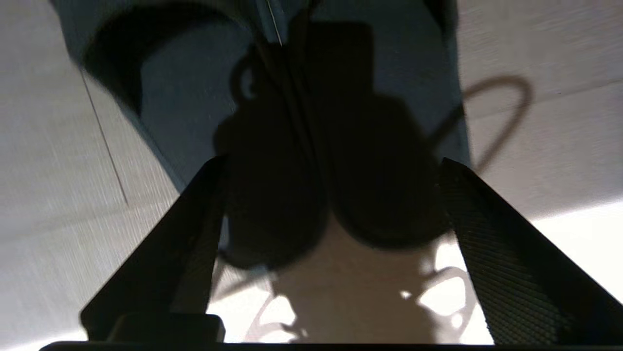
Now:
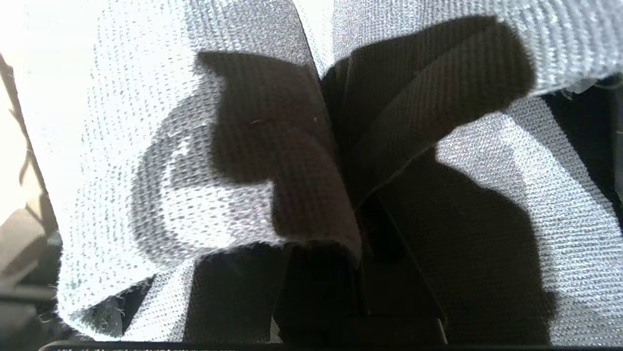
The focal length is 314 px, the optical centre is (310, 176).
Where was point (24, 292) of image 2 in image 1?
out of view
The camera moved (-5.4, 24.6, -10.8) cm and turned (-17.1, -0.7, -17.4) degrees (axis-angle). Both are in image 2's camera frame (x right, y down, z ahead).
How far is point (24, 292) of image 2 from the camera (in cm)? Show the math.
Same point in image 1: out of view, so can't triangulate
Depth ≈ 33.4 cm
